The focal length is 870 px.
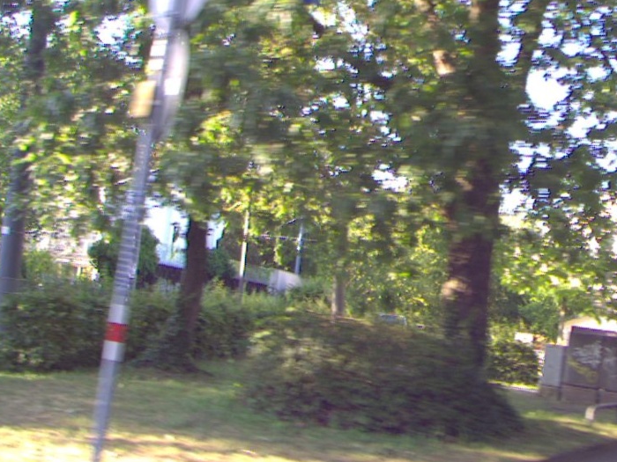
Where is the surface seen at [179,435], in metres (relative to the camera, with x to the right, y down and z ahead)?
(-1.17, 1.82, 8.10)

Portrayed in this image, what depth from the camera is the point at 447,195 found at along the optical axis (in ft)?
27.2

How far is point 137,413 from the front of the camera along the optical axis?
969 cm

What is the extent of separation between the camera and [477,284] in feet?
35.3

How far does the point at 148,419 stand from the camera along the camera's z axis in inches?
363

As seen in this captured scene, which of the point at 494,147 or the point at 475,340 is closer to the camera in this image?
the point at 494,147

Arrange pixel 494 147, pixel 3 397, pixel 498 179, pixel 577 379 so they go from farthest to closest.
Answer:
pixel 577 379 → pixel 3 397 → pixel 498 179 → pixel 494 147

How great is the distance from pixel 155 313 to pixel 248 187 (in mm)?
6870

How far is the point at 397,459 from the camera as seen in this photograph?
312 inches

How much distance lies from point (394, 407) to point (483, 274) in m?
2.44

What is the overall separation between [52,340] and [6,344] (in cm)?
60

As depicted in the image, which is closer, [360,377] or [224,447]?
[224,447]

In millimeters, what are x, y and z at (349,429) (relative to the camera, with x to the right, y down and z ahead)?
(447, 2085, 9359)

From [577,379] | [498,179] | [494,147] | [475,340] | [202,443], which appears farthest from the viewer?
[577,379]

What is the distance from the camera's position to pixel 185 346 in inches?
550

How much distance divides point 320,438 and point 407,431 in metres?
1.08

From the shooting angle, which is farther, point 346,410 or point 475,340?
point 475,340

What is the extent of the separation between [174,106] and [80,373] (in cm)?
951

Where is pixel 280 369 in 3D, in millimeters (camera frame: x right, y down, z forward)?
(-296, 1513, 9929)

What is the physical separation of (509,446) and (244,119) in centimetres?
477

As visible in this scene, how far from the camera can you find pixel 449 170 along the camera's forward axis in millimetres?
7509

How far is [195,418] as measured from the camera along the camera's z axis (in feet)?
31.5

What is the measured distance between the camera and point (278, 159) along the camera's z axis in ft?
21.7
